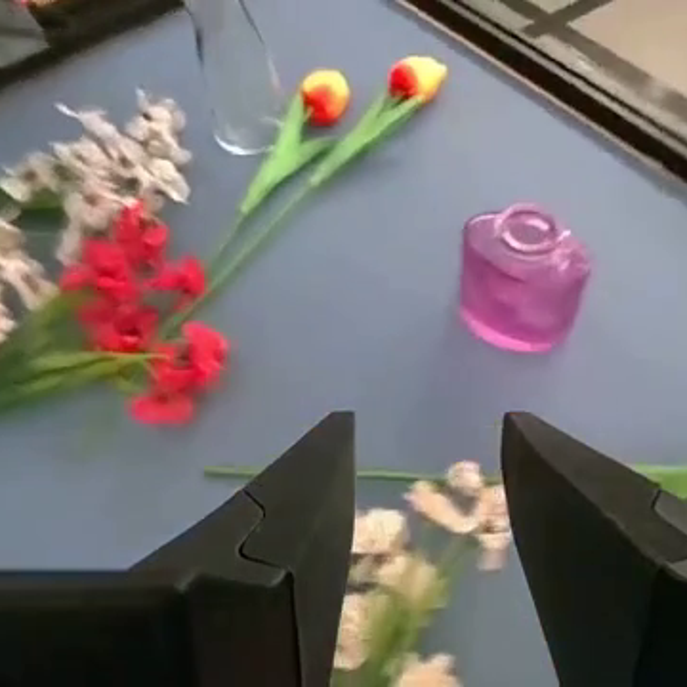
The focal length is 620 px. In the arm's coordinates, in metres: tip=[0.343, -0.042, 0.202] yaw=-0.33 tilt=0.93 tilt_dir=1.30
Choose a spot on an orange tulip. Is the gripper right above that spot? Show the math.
Orange tulip: pixel (325, 86)
Spot straight below the gripper: (443, 622)
Offset right in the picture ≈ -0.068 m
Offset up in the picture ≈ 0.356 m
Picture right, in the arm's axes = (cos(yaw), sin(yaw)) = (cos(-0.33), sin(-0.33)) = (0.946, -0.324)
Picture up, in the arm's axes = (-sin(yaw), cos(yaw)) = (0.324, 0.946)
Move = offset right × picture right + offset up × picture up = -0.068 × (0.946, -0.324) + 0.356 × (0.324, 0.946) = (0.051, 0.359) m
New position = tip + move = (0.343, -0.042) + (0.051, 0.359) = (0.394, 0.317) m
Length of the move = √(0.051² + 0.359²) = 0.363 m
Lined up (within 0.02 m)? 0.363 ≥ 0.02, so no
